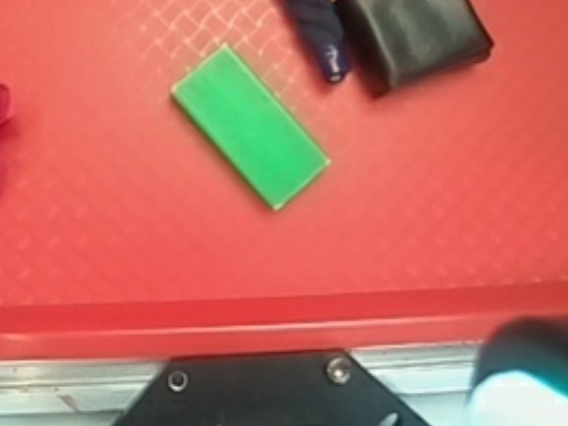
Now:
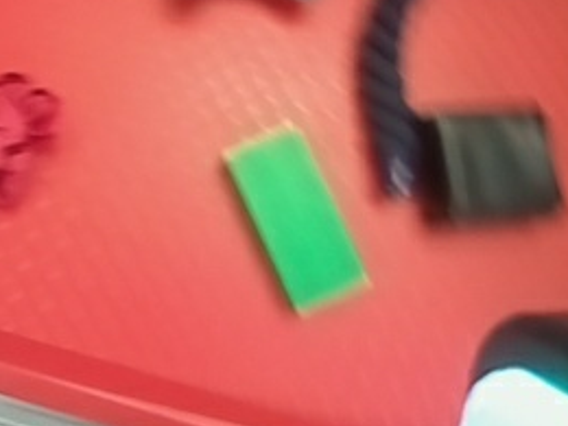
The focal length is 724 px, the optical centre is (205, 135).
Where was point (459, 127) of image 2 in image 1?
[378, 0]
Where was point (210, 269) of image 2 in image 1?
[191, 195]
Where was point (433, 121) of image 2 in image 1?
[353, 1]
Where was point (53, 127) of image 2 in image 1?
[8, 113]
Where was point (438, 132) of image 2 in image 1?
[360, 10]
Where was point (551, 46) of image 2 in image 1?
out of view
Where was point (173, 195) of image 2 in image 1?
[138, 139]
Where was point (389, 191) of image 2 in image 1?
[329, 76]
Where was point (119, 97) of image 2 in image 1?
[62, 65]
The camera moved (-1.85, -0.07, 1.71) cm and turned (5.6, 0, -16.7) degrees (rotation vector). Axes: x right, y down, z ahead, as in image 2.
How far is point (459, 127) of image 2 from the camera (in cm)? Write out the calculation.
In image 1: (378, 0)
Lens distortion: small
With the camera's turn undone = (378, 0) rotated by (-5.6, 0, 16.7) degrees = (397, 126)
Shift in x = 397 − 459 = -62 px
Pixels from centre = 397 − 205 = 192 px
Depth = (focal length × move right − pixels from centre × move ahead) ÷ shift = (724 × (-1.85) − 192 × 1.71) ÷ (-62) = (-1339.4 − 328.32) ÷ (-62) = -1667.72 ÷ (-62) = 26.9 cm
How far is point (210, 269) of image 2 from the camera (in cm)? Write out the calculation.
In image 1: (191, 195)
Lens distortion: small
With the camera's turn undone = (191, 195) rotated by (-5.6, 0, 16.7) degrees = (164, 259)
Shift in x = 164 − 210 = -46 px
Pixels from centre = 164 − 205 = -41 px
Depth = (focal length × move right − pixels from centre × move ahead) ÷ shift = (724 × (-1.85) − (-41) × 1.71) ÷ (-46) = (-1339.4 − (-70.11)) ÷ (-46) = -1269.29 ÷ (-46) = 27.6 cm
